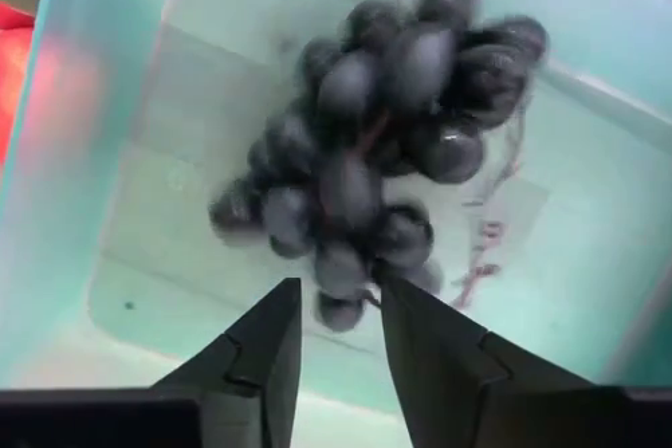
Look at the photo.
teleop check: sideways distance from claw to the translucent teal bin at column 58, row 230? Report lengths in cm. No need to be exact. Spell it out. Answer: eleven centimetres to the left
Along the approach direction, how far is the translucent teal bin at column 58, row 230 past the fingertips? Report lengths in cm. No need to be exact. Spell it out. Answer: six centimetres
